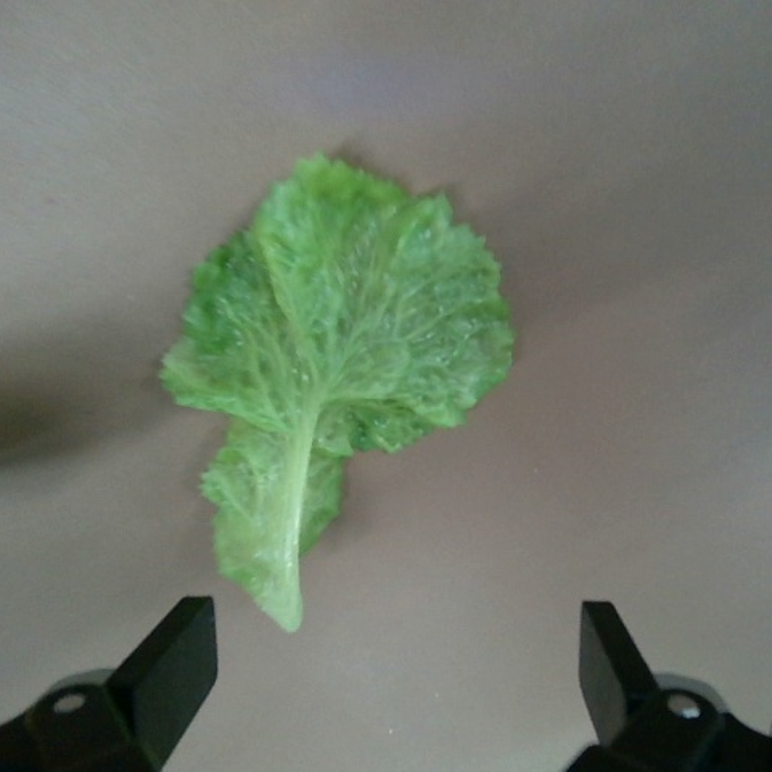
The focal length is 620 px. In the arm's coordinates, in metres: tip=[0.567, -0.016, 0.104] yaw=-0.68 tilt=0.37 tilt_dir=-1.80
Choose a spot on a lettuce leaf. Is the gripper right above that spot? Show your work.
Lettuce leaf: pixel (346, 325)
Spot straight below the gripper: (373, 430)
Gap right in the picture ≈ -0.008 m
Gap up in the picture ≈ 0.051 m
Picture right, in the arm's axes = (cos(yaw), sin(yaw)) = (cos(-0.68), sin(-0.68)) = (0.778, -0.629)
Picture up, in the arm's axes = (-sin(yaw), cos(yaw)) = (0.629, 0.778)
Move = gap right · picture right + gap up · picture up = -0.008 · (0.778, -0.629) + 0.051 · (0.629, 0.778) = (0.026, 0.045) m
Target = tip + move = (0.567, -0.016) + (0.026, 0.045) = (0.593, 0.029) m
Length of the move = √(0.026² + 0.045²) = 0.052 m
Lined up (within 0.02 m)? 0.052 ≥ 0.02, so no
